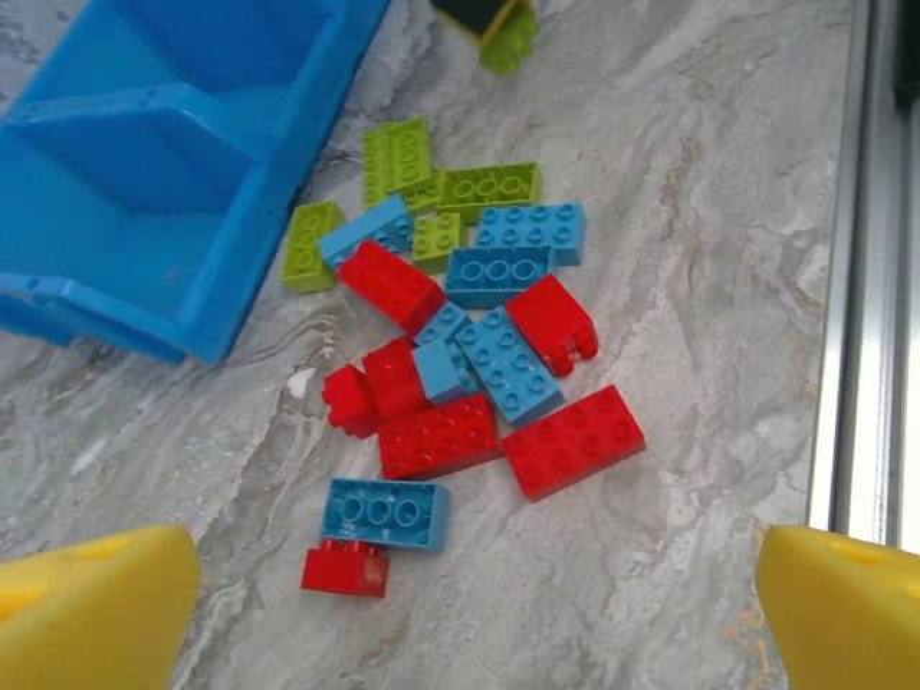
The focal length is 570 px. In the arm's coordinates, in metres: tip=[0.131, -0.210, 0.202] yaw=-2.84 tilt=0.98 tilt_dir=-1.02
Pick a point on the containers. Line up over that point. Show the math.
Containers: at (158, 158)
Spot straight below the gripper: (622, 611)
Gap right in the picture: about -0.295 m
Gap up in the picture: about 0.307 m
Picture right, in the arm's axes = (cos(yaw), sin(yaw)) = (cos(-2.84), sin(-2.84)) = (-0.955, -0.297)
Picture up, in the arm's axes = (-sin(yaw), cos(yaw)) = (0.297, -0.955)
Move = gap right * picture right + gap up * picture up = -0.295 * (-0.955, -0.297) + 0.307 * (0.297, -0.955) = (0.373, -0.206) m
Target = tip + move = (0.131, -0.210) + (0.373, -0.206) = (0.504, -0.416) m
Length of the move = sqrt(0.373^2 + (-0.206)^2) = 0.426 m
Already lined up (within 0.02 m)? 0.426 >= 0.02, so no
